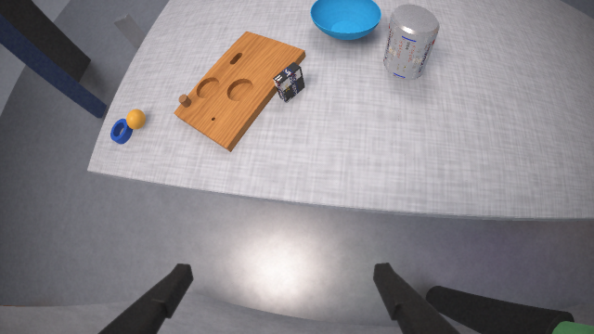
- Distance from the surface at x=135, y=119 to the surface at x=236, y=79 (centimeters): 20.5 cm
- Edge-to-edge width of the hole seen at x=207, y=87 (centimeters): 4.6 cm
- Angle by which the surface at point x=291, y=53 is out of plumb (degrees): 90 deg
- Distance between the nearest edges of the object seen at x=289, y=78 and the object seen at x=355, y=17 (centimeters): 8.8 cm
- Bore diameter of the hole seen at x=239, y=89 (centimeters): 4.7 cm
